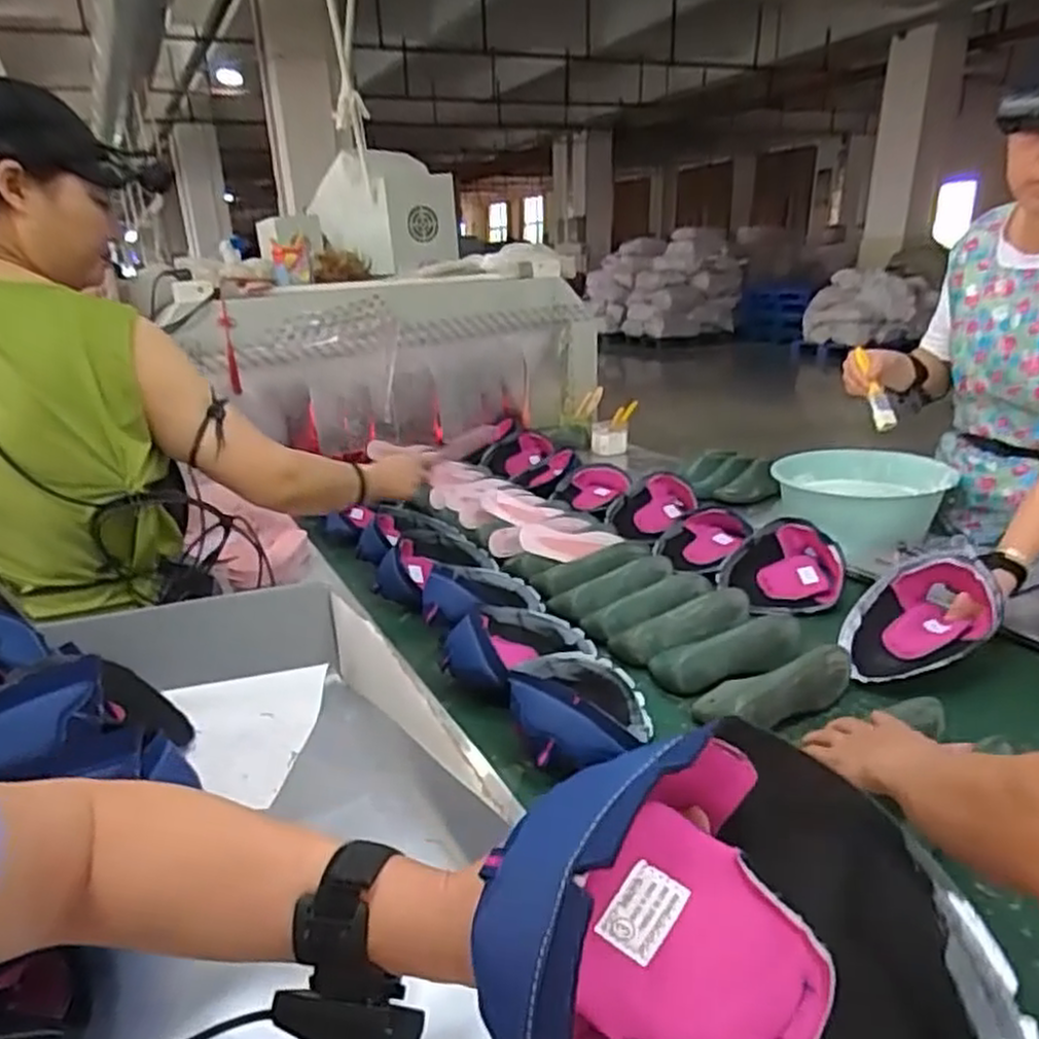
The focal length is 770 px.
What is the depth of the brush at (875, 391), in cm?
131.7
